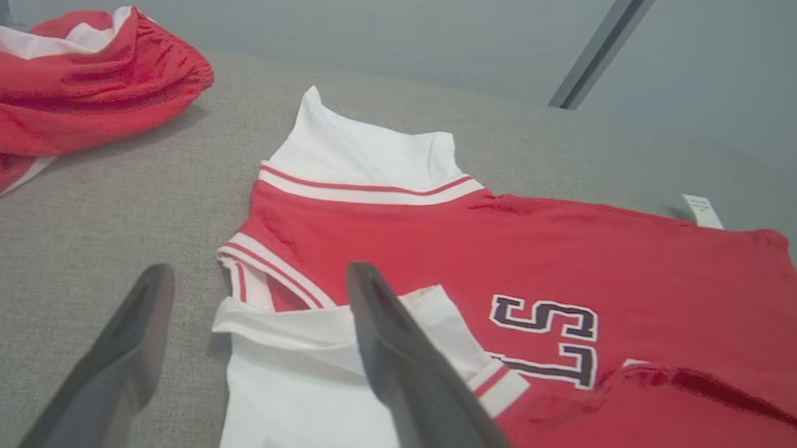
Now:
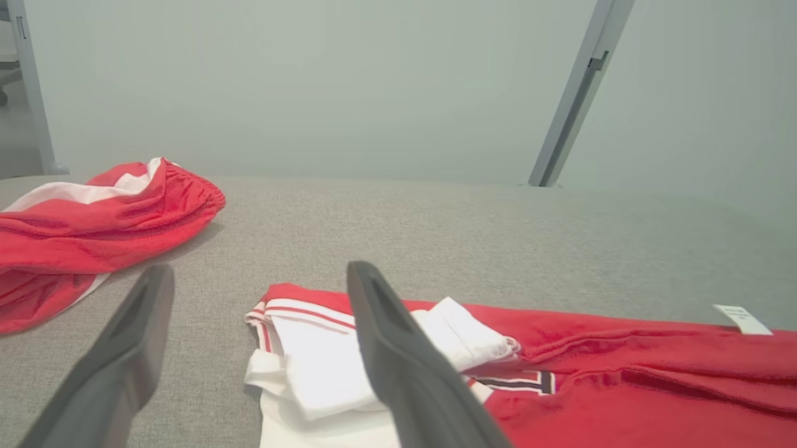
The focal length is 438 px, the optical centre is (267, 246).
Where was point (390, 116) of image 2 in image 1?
[414, 4]
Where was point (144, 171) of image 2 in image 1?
[108, 24]
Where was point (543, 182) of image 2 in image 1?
[562, 107]
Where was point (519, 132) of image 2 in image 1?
[552, 45]
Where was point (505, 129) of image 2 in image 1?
[537, 40]
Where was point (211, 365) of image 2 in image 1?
[180, 290]
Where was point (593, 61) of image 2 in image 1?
out of view
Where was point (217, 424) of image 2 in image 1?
[183, 369]
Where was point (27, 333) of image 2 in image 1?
out of view
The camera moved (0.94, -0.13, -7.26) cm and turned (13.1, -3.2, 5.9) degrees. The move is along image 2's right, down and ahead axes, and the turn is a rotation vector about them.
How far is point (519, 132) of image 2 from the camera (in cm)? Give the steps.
Match in image 1: (552, 45)
Lens distortion: too large to triangulate
Depth ≈ 84.2 cm
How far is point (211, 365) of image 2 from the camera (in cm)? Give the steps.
Match in image 1: (180, 290)
Lens distortion: small
Without the rotation = (180, 290) rotated by (-13.1, 3.2, -5.9) degrees = (212, 402)
Parallax in y = 402 − 365 = 37 px
Pixels from centre = 402 − 246 = 156 px
Depth = (focal length × move down − pixels from centre × move ahead) / parallax = (438 × (-0.13) − 156 × (-7.26)) / 37 = (-56.94 − (-1132.56)) / 37 = 1075.62 / 37 = 29.1 cm
